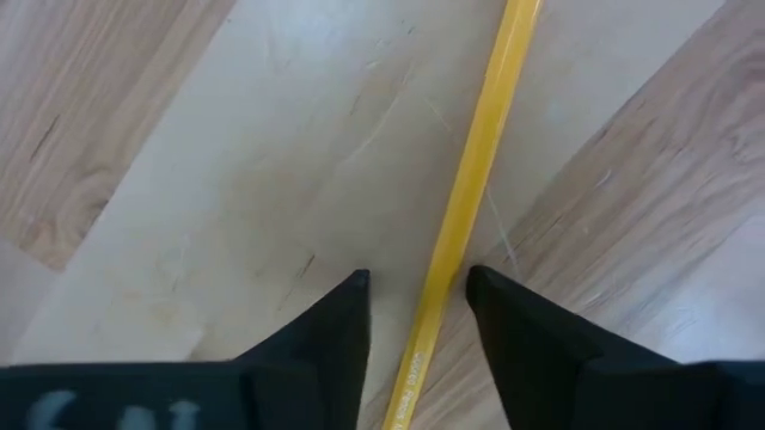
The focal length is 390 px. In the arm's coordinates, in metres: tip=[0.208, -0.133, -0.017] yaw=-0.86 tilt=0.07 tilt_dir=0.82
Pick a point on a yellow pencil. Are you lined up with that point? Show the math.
Yellow pencil: at (469, 197)
Spot straight below the gripper: (422, 286)
Offset right in the picture ≈ 0.011 m
Offset up in the picture ≈ 0.026 m
Picture right, in the arm's axes = (cos(yaw), sin(yaw)) = (cos(-0.86), sin(-0.86)) = (0.652, -0.758)
Picture up, in the arm's axes = (-sin(yaw), cos(yaw)) = (0.758, 0.652)
Move = offset right × picture right + offset up × picture up = 0.011 × (0.652, -0.758) + 0.026 × (0.758, 0.652) = (0.027, 0.009) m
New position = tip + move = (0.208, -0.133) + (0.027, 0.009) = (0.235, -0.124) m
Length of the move = √(0.027² + 0.009²) = 0.028 m
Lined up (within 0.02 m)? 0.028 ≥ 0.02, so no
